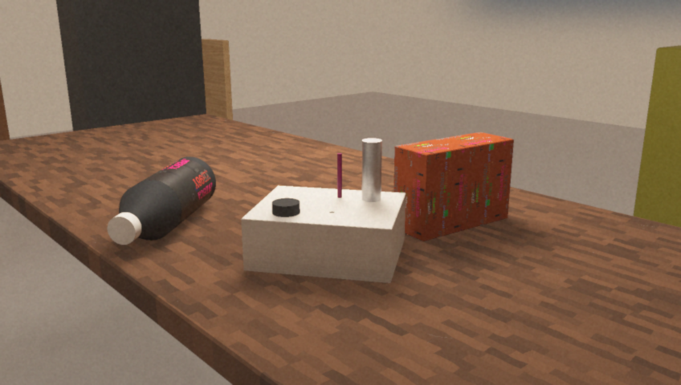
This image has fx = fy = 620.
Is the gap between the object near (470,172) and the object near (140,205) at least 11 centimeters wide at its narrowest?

Yes.

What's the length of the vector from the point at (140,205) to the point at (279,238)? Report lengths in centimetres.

16

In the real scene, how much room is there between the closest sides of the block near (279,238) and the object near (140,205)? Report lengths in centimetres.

10

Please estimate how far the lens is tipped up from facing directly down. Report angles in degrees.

73

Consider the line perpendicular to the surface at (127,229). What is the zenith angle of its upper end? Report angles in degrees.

90

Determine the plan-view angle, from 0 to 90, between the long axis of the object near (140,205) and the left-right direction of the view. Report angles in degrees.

81

